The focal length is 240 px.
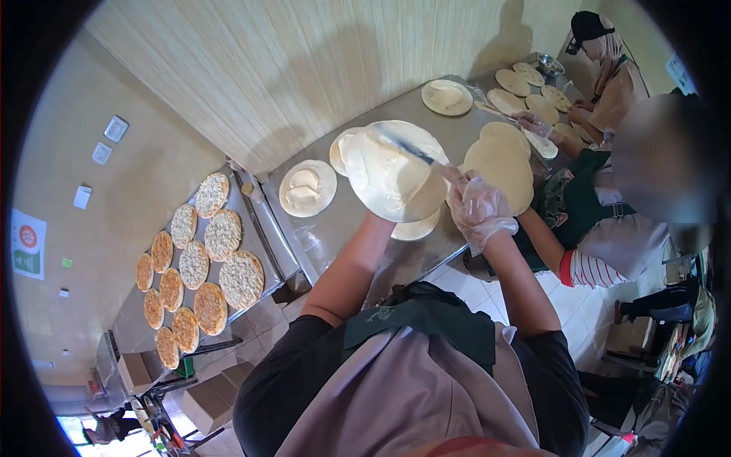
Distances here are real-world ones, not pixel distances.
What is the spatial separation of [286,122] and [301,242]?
0.389 metres

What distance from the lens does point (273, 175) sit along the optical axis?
2.527 feet

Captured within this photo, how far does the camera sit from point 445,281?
4.437ft

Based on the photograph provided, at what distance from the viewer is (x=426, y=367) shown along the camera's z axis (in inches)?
7.85

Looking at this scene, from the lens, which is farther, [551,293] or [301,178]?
[551,293]

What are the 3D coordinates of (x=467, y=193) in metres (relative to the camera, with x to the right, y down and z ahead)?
(0.137, -0.066, 0.306)

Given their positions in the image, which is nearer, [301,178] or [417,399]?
[417,399]

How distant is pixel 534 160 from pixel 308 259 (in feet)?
2.800

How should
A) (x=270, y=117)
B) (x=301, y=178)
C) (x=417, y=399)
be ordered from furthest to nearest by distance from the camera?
(x=301, y=178)
(x=270, y=117)
(x=417, y=399)

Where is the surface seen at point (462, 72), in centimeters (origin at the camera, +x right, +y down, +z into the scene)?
(41.9, -76.6, 79.9)

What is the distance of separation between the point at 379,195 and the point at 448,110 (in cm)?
60.5

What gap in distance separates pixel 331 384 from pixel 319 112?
75.8cm

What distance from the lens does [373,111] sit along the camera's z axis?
798 millimetres

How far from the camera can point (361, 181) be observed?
0.359 m

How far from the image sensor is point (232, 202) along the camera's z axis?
76.9 cm

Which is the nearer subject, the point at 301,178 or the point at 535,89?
the point at 301,178

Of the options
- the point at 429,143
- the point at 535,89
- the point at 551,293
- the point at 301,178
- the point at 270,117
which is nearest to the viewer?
the point at 429,143

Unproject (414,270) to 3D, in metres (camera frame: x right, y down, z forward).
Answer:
(0.181, 0.123, 0.947)

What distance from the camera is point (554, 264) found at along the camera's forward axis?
44.4cm

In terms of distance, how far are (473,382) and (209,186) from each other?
3.364 feet

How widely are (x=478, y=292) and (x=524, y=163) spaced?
0.981m

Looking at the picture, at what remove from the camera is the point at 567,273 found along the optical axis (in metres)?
0.404

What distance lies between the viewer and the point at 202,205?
0.777 meters
